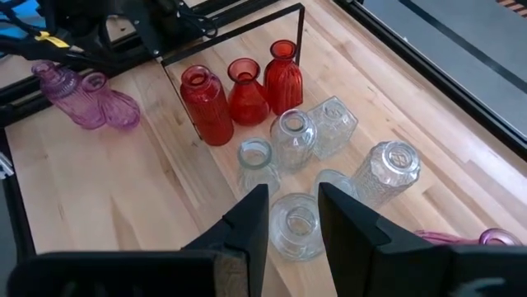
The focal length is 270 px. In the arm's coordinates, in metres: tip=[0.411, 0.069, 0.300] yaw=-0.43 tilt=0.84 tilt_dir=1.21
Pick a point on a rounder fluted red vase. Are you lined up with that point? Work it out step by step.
Rounder fluted red vase: at (248, 95)
Spot straight below the gripper: (291, 248)
Offset right in the image ≈ -0.054 m
Offset up in the image ≈ 0.204 m
Image right, in the arm's axes = (cos(yaw), sin(yaw)) = (cos(-0.43), sin(-0.43)) = (0.909, -0.417)
Image up, in the arm's axes = (-sin(yaw), cos(yaw)) = (0.417, 0.909)
Move = offset right * image right + offset up * image up = -0.054 * (0.909, -0.417) + 0.204 * (0.417, 0.909) = (0.036, 0.208) m
Goal = tip + move = (0.411, 0.069) + (0.036, 0.208) = (0.447, 0.277) m
Distance to move = sqrt(0.036^2 + 0.208^2) = 0.211 m
Lined up (within 0.02 m)? 0.211 >= 0.02, so no
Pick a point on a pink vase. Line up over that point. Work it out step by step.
Pink vase: at (119, 107)
Spot straight below the gripper: (291, 248)
Offset right in the image ≈ -0.274 m
Offset up in the image ≈ 0.224 m
Image right, in the arm's axes = (cos(yaw), sin(yaw)) = (cos(-0.43), sin(-0.43)) = (0.909, -0.417)
Image up, in the arm's axes = (-sin(yaw), cos(yaw)) = (0.417, 0.909)
Move = offset right * image right + offset up * image up = -0.274 * (0.909, -0.417) + 0.224 * (0.417, 0.909) = (-0.156, 0.318) m
Goal = tip + move = (0.411, 0.069) + (-0.156, 0.318) = (0.255, 0.387) m
Distance to move = sqrt((-0.156)^2 + 0.318^2) = 0.354 m
Lined up before the move (within 0.02 m)? 0.354 >= 0.02, so no
